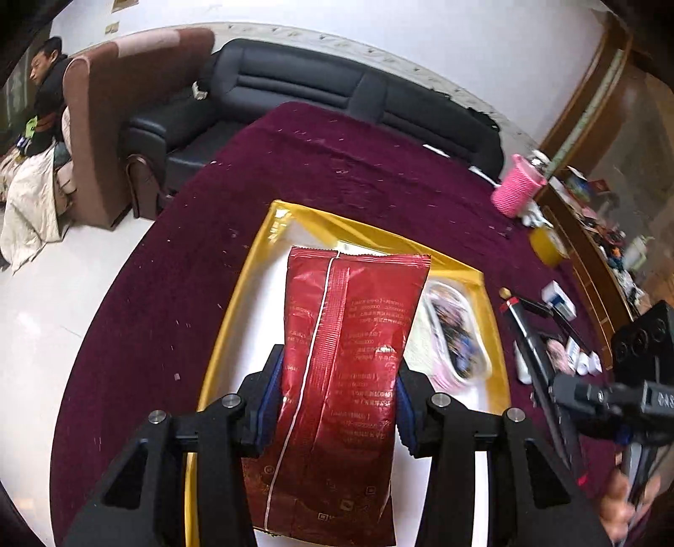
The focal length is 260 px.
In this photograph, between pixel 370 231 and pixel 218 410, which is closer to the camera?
pixel 218 410

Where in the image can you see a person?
(46, 84)

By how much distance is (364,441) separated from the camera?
8.4 cm

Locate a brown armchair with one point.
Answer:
(127, 105)

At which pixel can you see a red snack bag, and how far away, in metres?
(346,379), 0.094 metres

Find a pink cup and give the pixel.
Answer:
(518, 185)

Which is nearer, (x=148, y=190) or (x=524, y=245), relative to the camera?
(x=524, y=245)

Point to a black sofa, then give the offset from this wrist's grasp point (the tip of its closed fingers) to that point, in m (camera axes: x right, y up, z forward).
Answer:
[295,93], offset (-0.211, 1.008, 0.926)

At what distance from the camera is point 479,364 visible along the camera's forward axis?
7.71 inches

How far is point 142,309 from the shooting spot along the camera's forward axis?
15.3 centimetres

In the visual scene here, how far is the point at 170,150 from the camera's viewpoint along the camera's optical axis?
804 mm

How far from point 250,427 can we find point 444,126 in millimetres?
1589

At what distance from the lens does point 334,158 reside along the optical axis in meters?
0.37

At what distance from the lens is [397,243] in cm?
22.8

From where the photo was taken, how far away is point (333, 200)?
0.30 meters

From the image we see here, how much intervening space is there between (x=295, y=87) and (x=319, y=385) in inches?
55.83

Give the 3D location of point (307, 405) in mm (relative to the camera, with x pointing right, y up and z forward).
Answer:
(-11, -47, 91)

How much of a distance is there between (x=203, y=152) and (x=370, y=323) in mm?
1109

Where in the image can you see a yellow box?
[236, 312]

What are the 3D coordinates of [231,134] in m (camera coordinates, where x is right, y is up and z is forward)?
(-0.503, 0.711, 1.014)

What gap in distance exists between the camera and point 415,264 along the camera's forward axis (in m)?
0.11

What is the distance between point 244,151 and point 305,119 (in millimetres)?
210

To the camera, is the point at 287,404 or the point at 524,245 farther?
the point at 524,245
